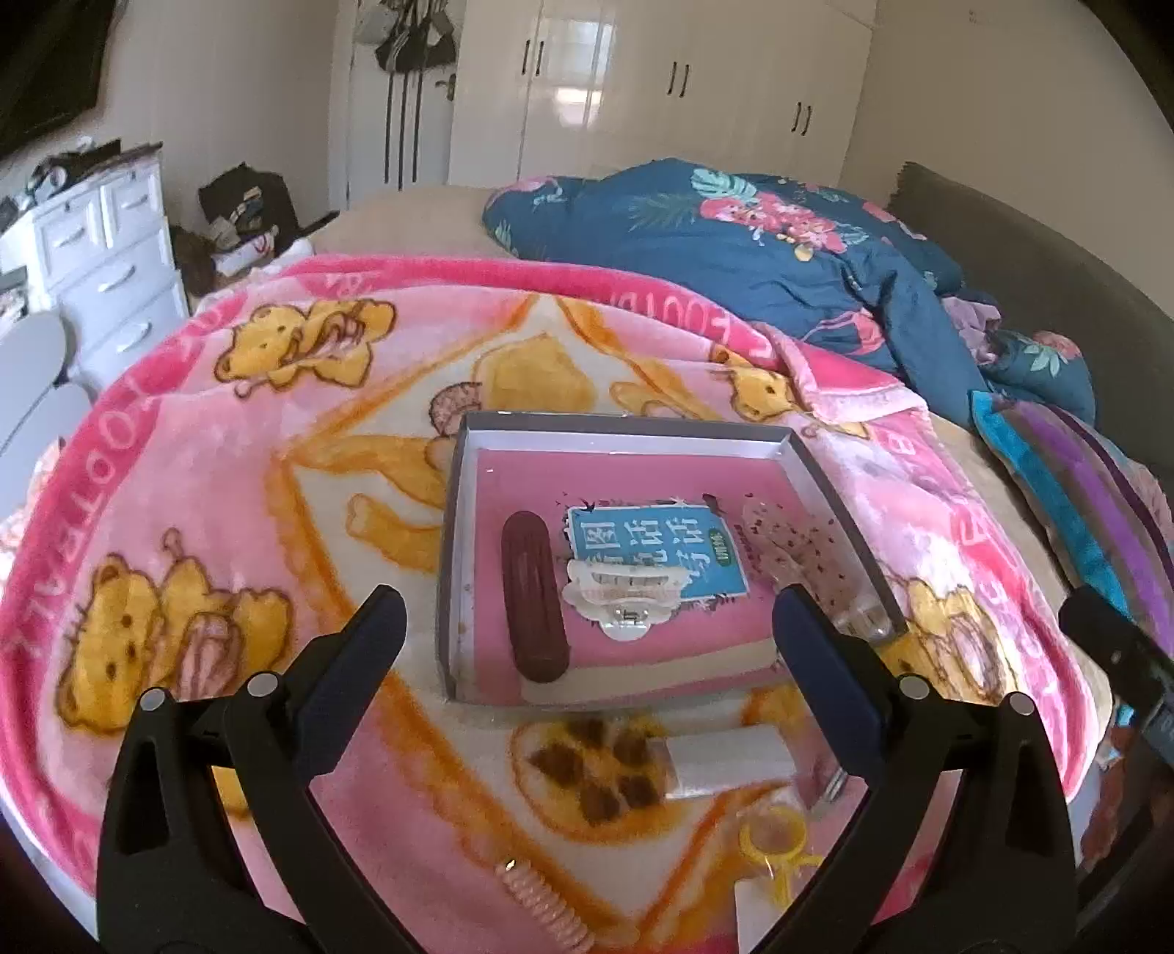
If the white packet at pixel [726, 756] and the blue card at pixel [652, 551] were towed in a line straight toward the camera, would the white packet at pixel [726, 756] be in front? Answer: Yes
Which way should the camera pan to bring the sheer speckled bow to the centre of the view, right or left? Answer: Right
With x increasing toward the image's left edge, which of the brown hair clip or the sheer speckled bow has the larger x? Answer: The brown hair clip
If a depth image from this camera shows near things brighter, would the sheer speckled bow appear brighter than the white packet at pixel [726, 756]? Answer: No
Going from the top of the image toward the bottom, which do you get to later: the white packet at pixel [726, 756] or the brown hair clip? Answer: The white packet
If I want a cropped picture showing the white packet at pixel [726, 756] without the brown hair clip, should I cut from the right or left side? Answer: Left
